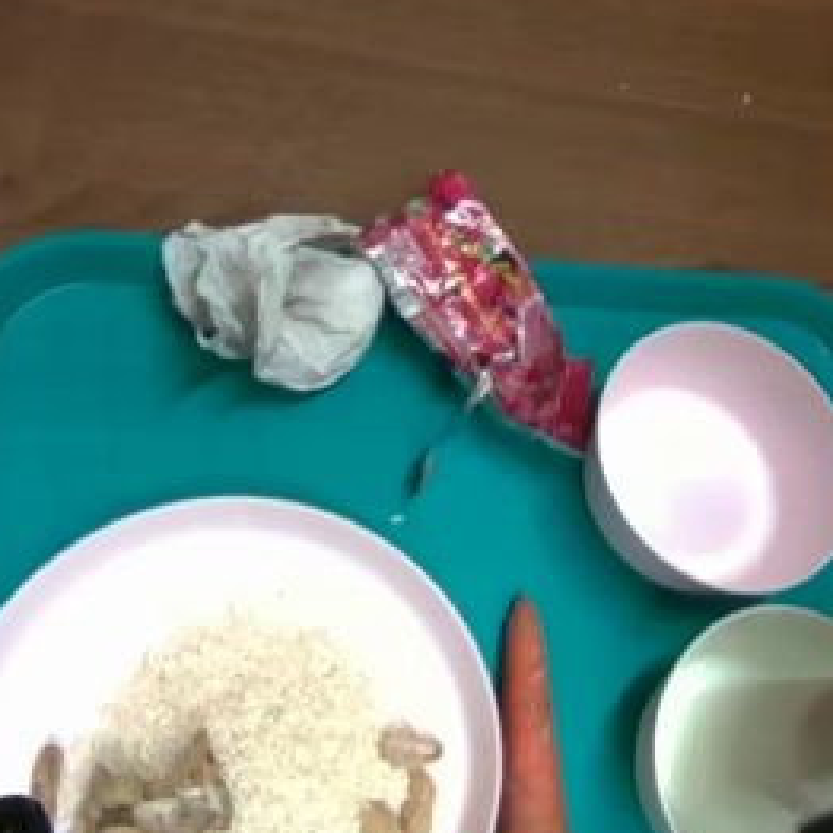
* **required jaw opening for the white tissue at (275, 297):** 8.0 cm
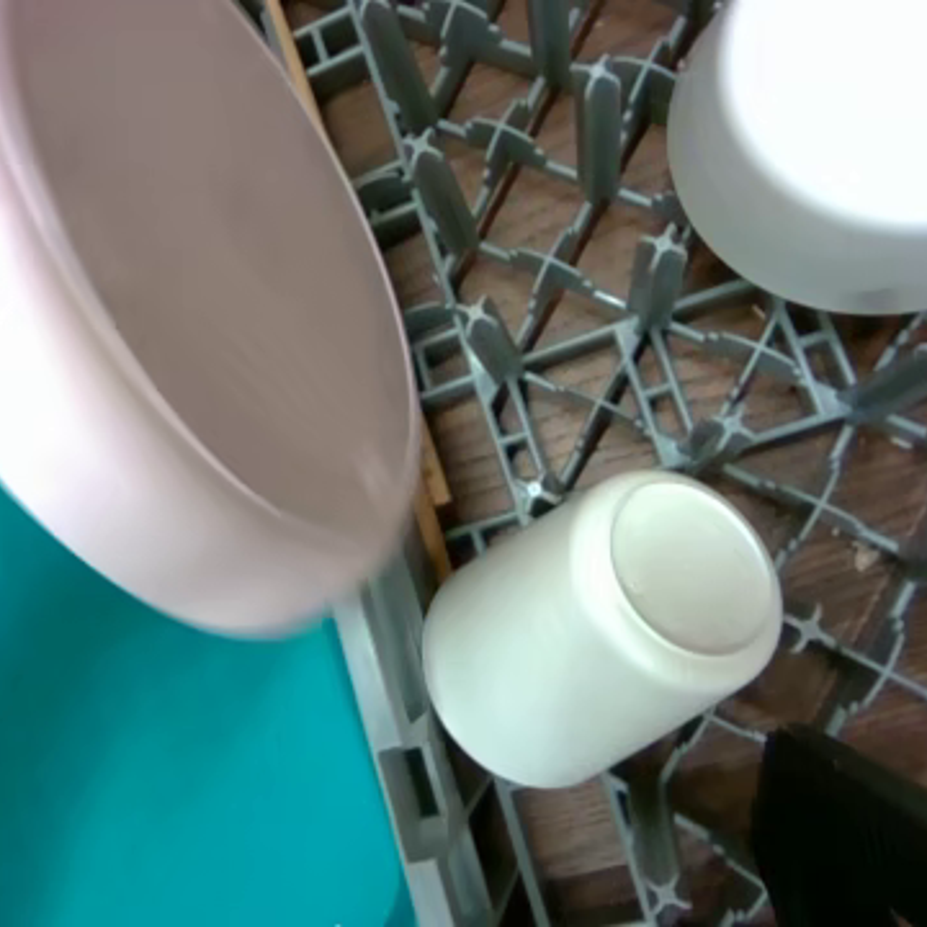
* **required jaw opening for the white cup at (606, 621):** 5.8 cm
